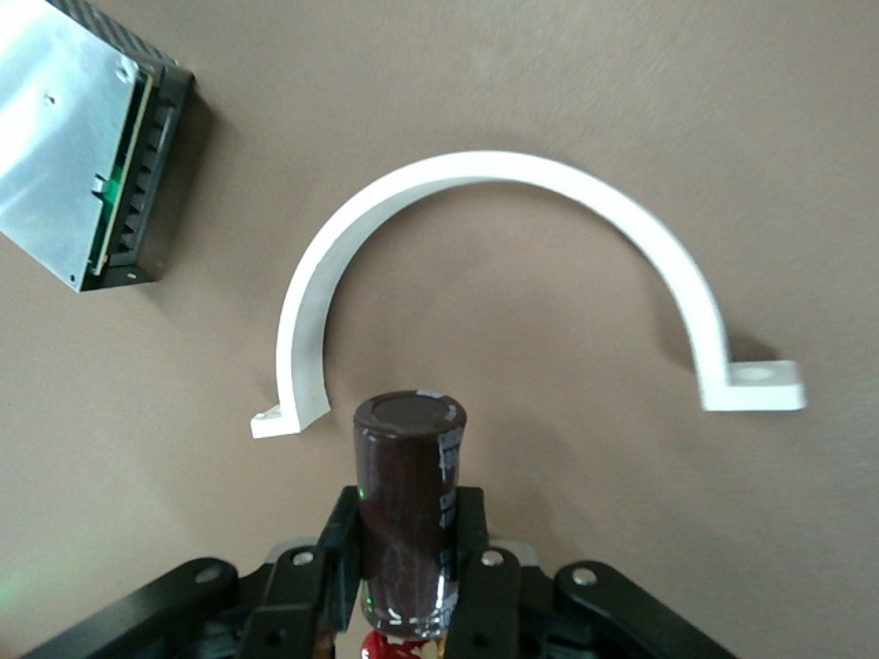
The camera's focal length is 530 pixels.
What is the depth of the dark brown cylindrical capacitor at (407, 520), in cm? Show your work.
Actual size ~ 2.4 cm
Edges: (361, 520), (455, 520)
Size in the image = 455 - 361 = 94 px
Distance = focal length * actual size / size in the image = 530 * 2.4 / 94 = 13.5 cm
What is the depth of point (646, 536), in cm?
19.6
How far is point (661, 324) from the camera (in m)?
0.18
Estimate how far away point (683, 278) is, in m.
0.15
